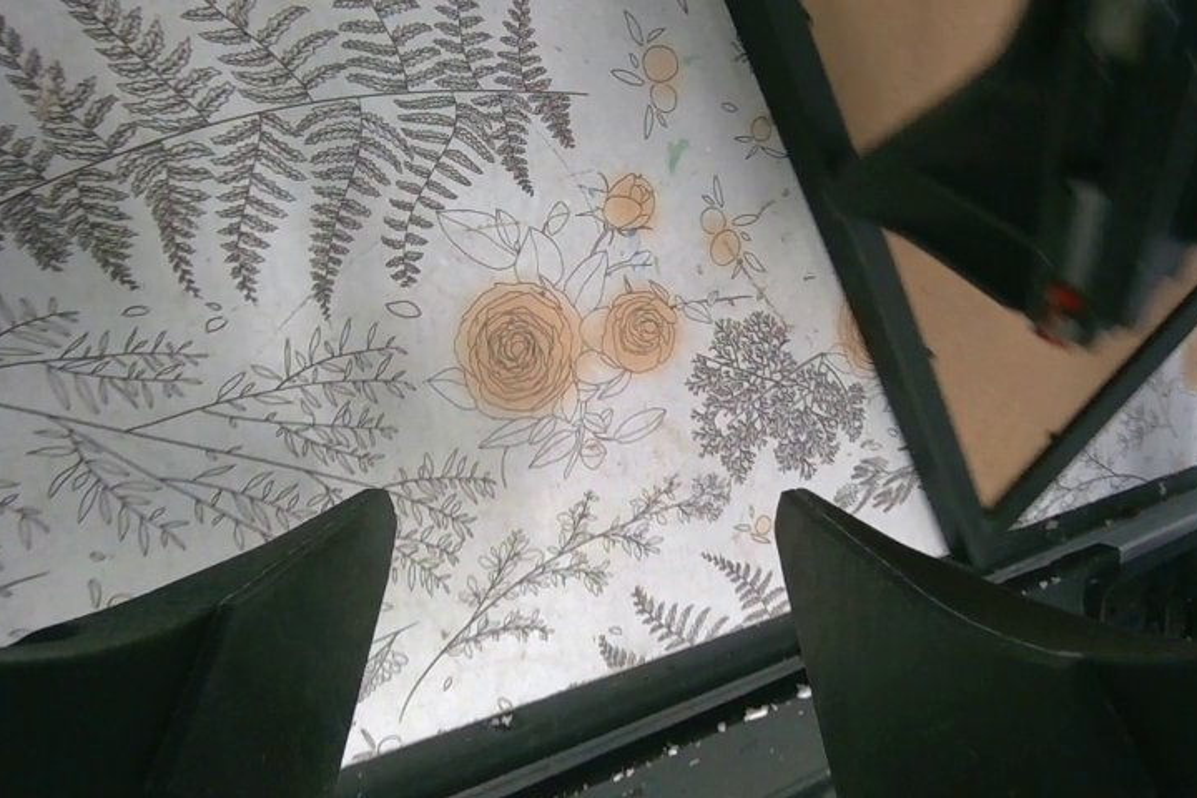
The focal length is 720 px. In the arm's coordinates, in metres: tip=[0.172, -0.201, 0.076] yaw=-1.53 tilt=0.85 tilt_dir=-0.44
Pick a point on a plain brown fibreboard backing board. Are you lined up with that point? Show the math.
Plain brown fibreboard backing board: at (905, 49)
Going straight down, the gripper lands at: (479, 441)
Offset right in the image ≈ 0.158 m
Offset up in the image ≈ 0.132 m
Image right, in the arm's axes = (cos(yaw), sin(yaw)) = (cos(-1.53), sin(-1.53)) = (0.041, -0.999)
Image up, in the arm's axes = (-sin(yaw), cos(yaw)) = (0.999, 0.041)
Move = offset right * image right + offset up * image up = 0.158 * (0.041, -0.999) + 0.132 * (0.999, 0.041) = (0.138, -0.152) m
New position = tip + move = (0.172, -0.201) + (0.138, -0.152) = (0.310, -0.353) m
Distance to move = sqrt(0.138^2 + (-0.152)^2) = 0.205 m
Lined up (within 0.02 m)? 0.205 >= 0.02, so no
